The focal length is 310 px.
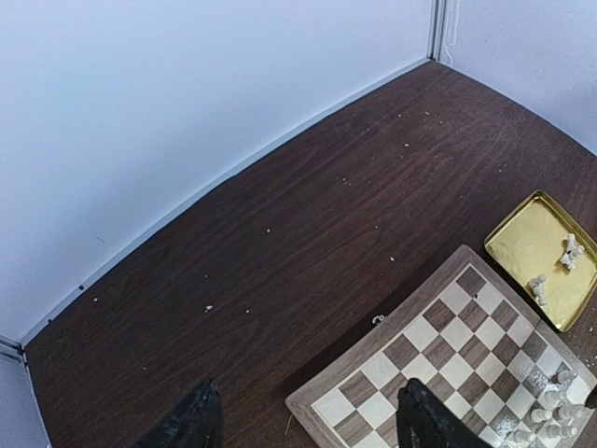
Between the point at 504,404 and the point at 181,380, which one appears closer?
the point at 504,404

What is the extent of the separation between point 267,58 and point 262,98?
0.235 ft

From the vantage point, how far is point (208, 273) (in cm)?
42.9

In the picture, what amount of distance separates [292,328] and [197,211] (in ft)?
0.827

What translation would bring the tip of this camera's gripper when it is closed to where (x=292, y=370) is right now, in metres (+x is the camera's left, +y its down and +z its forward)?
(0.018, 0.107, 0.252)

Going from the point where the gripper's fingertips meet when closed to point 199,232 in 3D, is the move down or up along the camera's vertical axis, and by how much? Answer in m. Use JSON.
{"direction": "up", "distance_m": 0.054}

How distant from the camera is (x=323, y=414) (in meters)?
0.287

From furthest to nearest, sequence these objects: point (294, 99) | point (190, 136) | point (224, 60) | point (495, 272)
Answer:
point (294, 99) → point (190, 136) → point (224, 60) → point (495, 272)

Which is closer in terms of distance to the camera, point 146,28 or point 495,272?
point 146,28

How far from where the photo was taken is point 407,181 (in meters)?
0.472

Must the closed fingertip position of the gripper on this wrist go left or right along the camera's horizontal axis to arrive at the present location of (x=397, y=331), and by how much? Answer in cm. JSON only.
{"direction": "right", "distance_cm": 9.8}

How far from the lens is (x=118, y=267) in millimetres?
453

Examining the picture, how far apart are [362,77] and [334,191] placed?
12.58 inches

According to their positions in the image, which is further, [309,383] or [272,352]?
[272,352]

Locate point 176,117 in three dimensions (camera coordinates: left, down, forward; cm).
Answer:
(19.4, -17.3, 42.0)

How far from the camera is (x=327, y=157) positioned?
20.51 inches

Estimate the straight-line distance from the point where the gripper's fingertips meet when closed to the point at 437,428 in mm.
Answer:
44

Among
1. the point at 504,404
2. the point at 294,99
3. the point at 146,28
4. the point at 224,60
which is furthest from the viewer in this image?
the point at 294,99

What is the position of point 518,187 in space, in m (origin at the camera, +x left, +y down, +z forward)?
(-0.353, -0.077, 0.441)

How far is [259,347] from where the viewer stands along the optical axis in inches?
14.32

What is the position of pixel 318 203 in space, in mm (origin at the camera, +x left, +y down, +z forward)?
(-17, -44, 470)

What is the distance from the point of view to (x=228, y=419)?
318 mm

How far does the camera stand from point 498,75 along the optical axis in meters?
0.611

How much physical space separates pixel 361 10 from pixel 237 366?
2.087ft

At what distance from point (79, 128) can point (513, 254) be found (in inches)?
24.29

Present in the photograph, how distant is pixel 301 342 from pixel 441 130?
17.52 inches

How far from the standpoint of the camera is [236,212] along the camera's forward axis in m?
0.481
